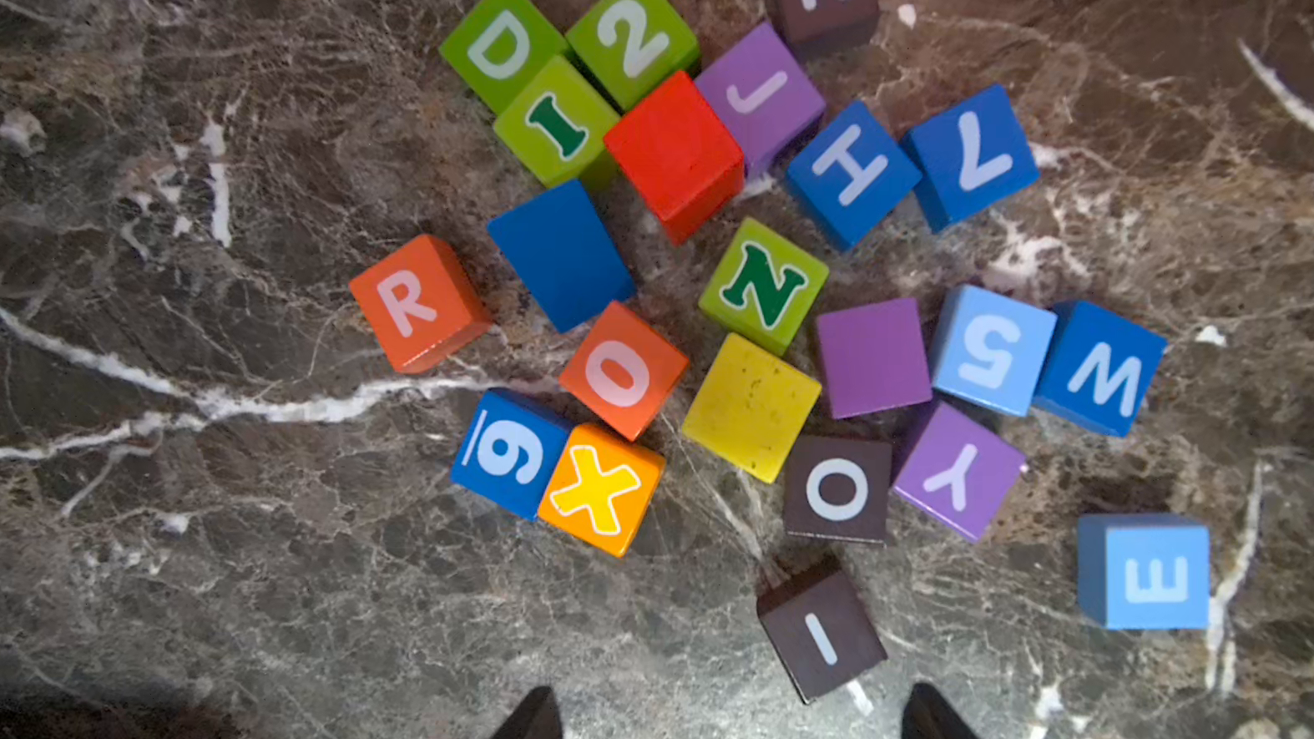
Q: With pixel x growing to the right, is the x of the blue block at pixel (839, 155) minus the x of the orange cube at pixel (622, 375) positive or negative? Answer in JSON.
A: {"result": "positive"}
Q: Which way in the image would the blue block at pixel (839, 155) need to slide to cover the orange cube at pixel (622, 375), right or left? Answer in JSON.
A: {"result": "left"}
